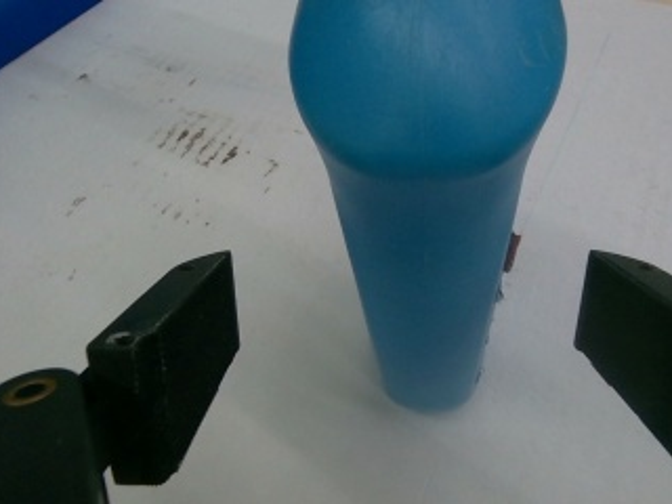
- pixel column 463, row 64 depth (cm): 6.8
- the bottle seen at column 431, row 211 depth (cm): 8.1
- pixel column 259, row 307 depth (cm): 24.1
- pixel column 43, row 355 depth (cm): 24.8
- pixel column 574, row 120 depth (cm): 27.5
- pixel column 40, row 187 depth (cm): 32.2
